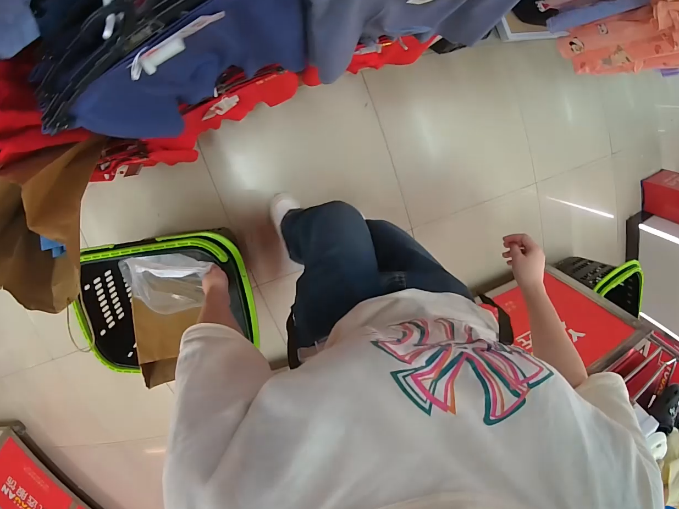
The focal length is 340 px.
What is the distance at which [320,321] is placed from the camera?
453 mm

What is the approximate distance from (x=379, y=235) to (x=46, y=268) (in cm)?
65.9

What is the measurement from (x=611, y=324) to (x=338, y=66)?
3.604 feet

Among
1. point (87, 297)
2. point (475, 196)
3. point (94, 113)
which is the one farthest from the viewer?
point (475, 196)

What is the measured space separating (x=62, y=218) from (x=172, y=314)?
428mm

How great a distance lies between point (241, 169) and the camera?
1086 millimetres

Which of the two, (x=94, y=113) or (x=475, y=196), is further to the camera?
(x=475, y=196)

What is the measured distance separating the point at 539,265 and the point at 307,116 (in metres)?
0.864

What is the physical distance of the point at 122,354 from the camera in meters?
0.826

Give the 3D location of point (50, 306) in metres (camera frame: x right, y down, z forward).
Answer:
(-0.496, 0.091, 0.418)

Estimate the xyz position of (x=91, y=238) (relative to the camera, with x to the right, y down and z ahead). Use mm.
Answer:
(-962, -61, 1053)

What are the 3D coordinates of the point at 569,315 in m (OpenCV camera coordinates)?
(0.763, 0.202, 0.917)

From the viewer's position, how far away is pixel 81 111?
24.8 centimetres

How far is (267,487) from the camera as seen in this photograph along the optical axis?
0.161m

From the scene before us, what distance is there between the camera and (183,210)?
1.108m

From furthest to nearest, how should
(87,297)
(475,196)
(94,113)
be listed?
(475,196) > (87,297) > (94,113)

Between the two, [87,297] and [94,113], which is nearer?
[94,113]

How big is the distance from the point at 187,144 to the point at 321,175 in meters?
0.476

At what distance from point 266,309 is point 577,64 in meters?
1.332

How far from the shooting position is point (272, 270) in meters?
1.222

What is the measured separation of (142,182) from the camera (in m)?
1.032

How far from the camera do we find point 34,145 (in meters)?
0.383
